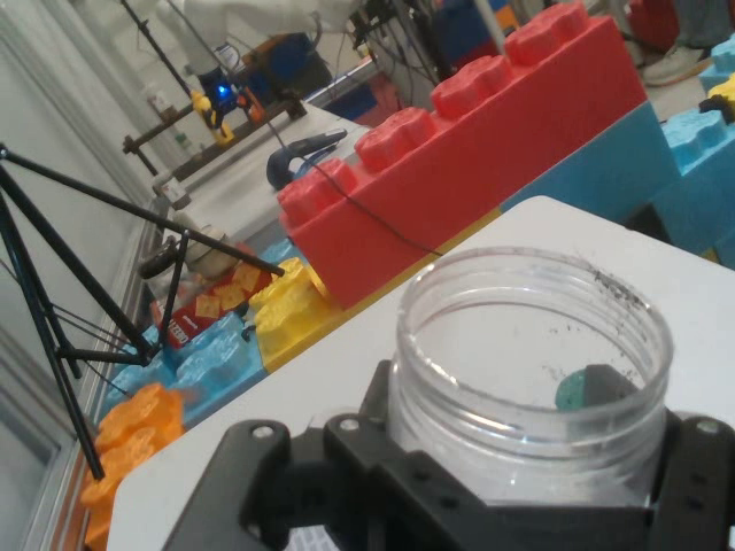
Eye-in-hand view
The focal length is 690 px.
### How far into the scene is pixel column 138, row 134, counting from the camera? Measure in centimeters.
Looks like 320.5 centimeters.

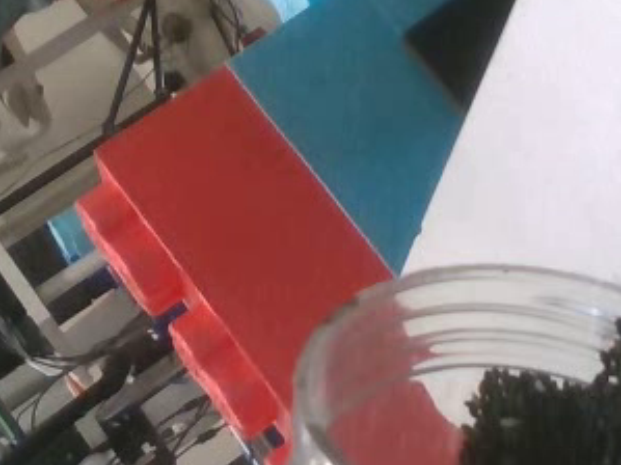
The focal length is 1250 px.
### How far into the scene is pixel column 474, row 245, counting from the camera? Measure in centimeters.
Looks like 57.3 centimeters.

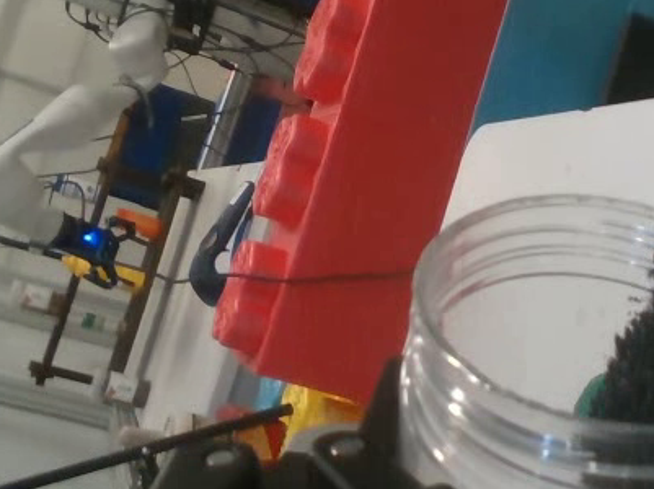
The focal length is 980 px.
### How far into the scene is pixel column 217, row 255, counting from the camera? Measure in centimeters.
Looks like 148.1 centimeters.

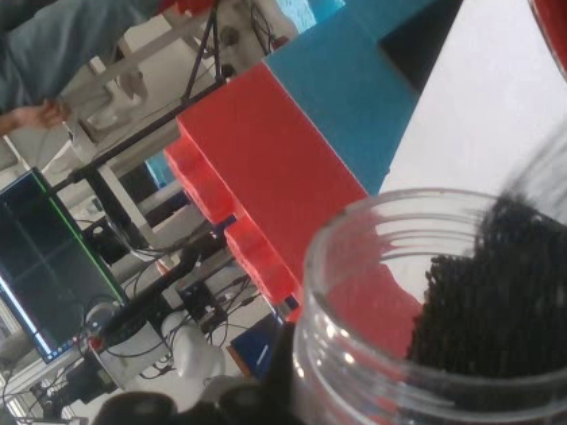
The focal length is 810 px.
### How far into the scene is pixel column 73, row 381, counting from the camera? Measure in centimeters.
Looks like 188.7 centimeters.

